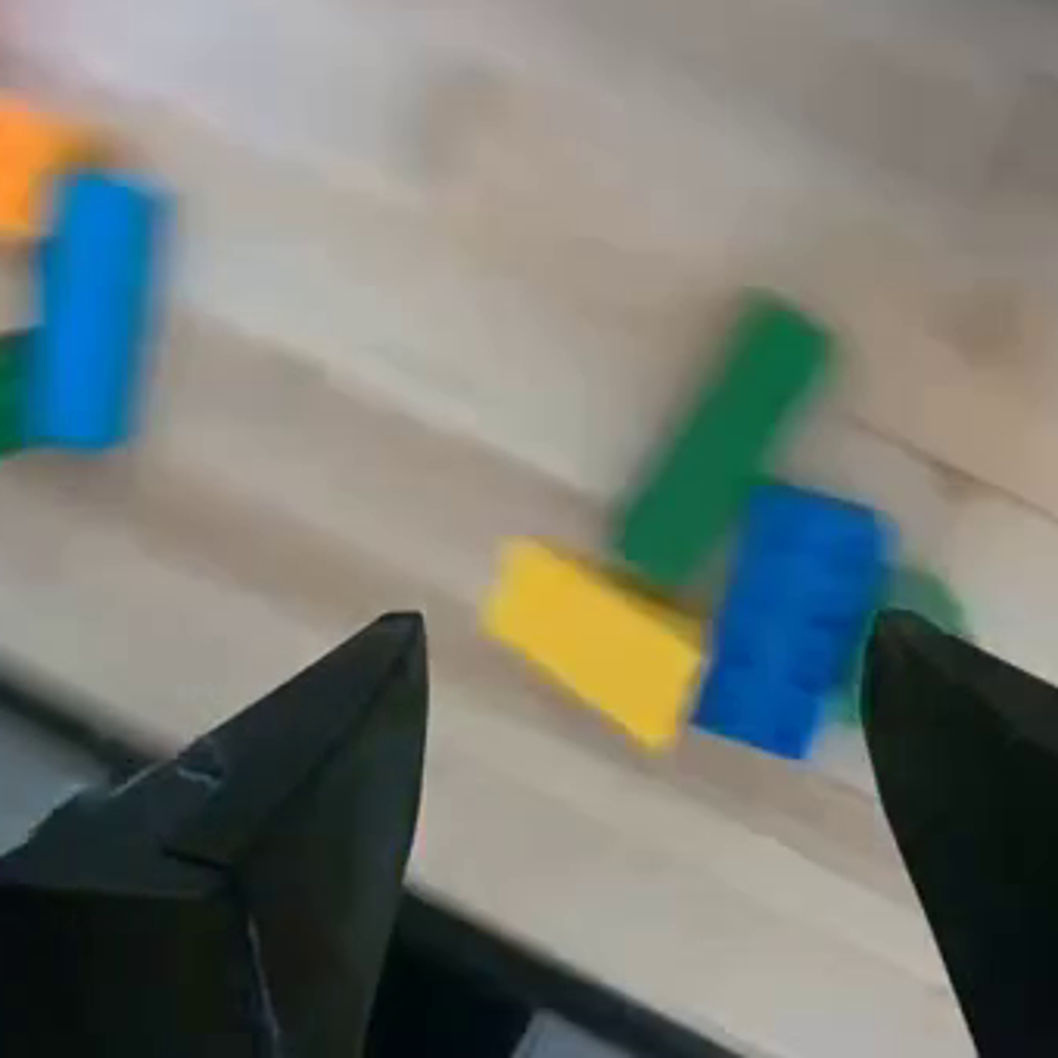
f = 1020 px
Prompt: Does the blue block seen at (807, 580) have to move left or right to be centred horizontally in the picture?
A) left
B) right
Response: A) left

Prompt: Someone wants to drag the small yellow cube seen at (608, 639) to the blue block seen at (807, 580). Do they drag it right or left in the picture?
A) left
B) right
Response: B) right

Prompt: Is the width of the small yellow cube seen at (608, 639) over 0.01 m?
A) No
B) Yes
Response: B) Yes

